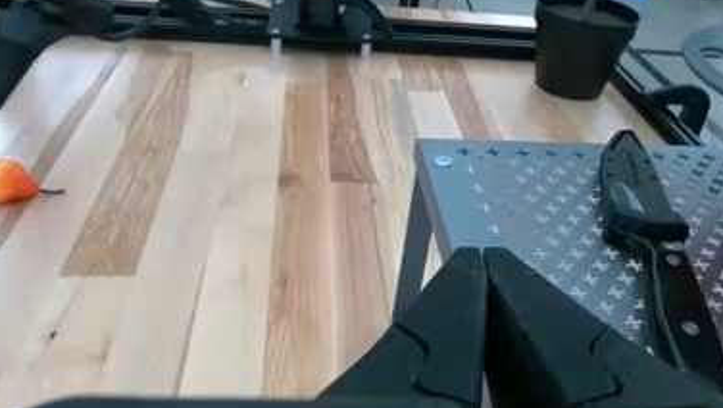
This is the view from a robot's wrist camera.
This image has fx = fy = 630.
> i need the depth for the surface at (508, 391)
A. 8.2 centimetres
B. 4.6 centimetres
A. 8.2 centimetres
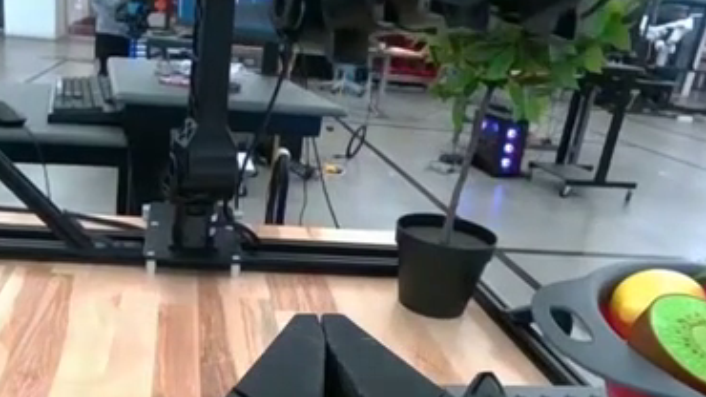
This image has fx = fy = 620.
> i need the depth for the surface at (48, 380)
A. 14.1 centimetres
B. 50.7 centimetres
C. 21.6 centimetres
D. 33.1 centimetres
B. 50.7 centimetres
